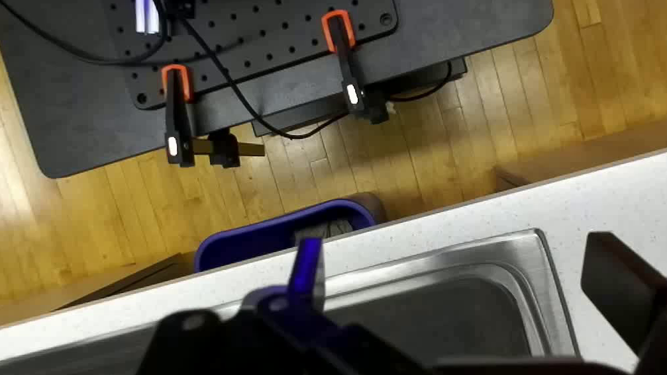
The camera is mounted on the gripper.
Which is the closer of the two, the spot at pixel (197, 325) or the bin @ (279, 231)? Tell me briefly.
It's the spot at pixel (197, 325).
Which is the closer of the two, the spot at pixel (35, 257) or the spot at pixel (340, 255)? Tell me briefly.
It's the spot at pixel (340, 255).
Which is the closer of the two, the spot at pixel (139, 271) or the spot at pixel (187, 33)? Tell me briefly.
It's the spot at pixel (187, 33).
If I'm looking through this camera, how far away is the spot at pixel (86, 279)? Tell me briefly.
Roughly 1.72 m.
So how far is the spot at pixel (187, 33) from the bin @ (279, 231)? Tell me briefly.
roughly 0.52 m
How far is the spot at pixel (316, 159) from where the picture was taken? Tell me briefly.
The depth is 1.53 m.
